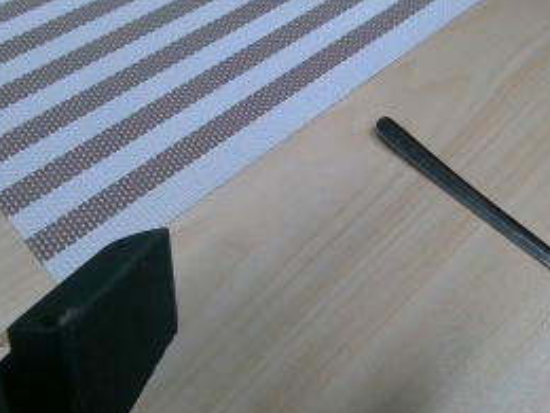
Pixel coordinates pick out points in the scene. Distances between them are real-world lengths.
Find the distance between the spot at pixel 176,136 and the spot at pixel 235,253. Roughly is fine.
Best guess: 55 millimeters.
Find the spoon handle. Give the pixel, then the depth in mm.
470,191, 165 millimeters
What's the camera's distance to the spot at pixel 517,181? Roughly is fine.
Close to 167 millimeters.
